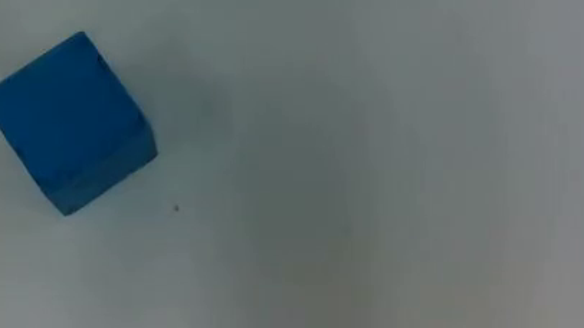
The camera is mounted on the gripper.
Looking through the camera, the blue block seen at <65, 121> is about 338 mm away.
Measured across, the blue block seen at <65, 121> comes to 49 mm.
